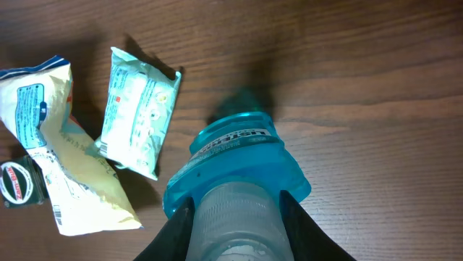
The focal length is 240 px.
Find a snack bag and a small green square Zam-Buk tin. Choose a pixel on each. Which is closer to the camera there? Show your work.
Snack bag: at (92, 207), depth ~ 23.4 cm
Small green square Zam-Buk tin: at (23, 188), depth ~ 29.4 cm
Comparison: 23.4 < 29.4
Closer: snack bag
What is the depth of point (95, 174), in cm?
24.8
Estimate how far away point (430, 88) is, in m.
0.195
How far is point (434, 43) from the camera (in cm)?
19.0
